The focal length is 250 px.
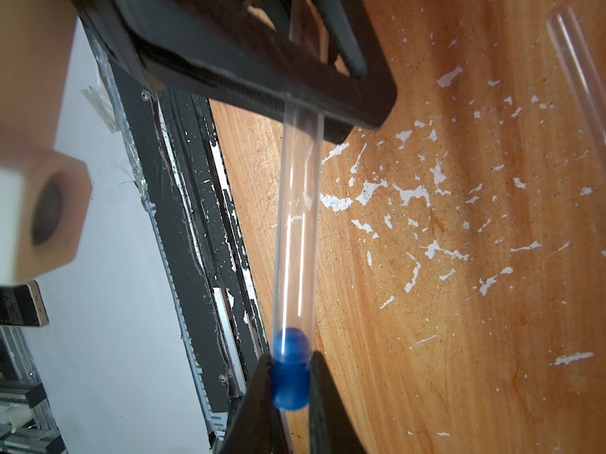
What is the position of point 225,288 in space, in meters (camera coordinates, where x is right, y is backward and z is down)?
(-0.100, -0.322, 0.072)

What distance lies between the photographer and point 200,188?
30.2cm

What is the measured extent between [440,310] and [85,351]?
0.542m

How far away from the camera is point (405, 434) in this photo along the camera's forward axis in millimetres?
297

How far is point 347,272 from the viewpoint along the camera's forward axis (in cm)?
27.5

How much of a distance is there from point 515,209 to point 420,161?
0.087 m

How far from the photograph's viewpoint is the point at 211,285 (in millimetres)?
326

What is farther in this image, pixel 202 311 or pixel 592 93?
pixel 202 311

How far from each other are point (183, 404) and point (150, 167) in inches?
12.89

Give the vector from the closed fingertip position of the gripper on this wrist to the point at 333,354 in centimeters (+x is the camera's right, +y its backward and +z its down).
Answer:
(3.8, -20.3, 8.9)

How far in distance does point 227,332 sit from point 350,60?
1.081 feet

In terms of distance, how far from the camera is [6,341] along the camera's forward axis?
1.567 ft

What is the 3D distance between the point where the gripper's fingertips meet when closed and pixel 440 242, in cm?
20.4

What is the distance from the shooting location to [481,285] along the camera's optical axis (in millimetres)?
246

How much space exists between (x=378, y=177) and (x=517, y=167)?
11.1 cm

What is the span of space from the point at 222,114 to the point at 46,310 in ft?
1.517

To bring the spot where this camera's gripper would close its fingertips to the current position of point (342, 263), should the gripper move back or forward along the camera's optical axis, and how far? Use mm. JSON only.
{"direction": "forward", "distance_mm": 178}

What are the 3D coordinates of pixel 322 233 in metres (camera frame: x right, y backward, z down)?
(0.020, -0.274, 0.006)

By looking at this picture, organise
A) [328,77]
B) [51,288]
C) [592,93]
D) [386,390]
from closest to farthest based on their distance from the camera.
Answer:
[328,77]
[592,93]
[386,390]
[51,288]

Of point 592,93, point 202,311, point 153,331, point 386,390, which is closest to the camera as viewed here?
point 592,93

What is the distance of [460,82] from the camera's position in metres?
0.217

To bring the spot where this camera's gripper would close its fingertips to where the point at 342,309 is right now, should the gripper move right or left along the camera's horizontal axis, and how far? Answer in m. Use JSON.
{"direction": "right", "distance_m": 0.047}

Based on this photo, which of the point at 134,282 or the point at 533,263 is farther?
the point at 134,282

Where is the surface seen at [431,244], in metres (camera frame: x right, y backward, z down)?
(0.122, -0.249, 0.015)

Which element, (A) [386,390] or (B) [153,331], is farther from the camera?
(B) [153,331]

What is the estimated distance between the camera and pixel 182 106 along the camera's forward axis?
11.21 inches

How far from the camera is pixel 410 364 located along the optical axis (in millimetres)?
279
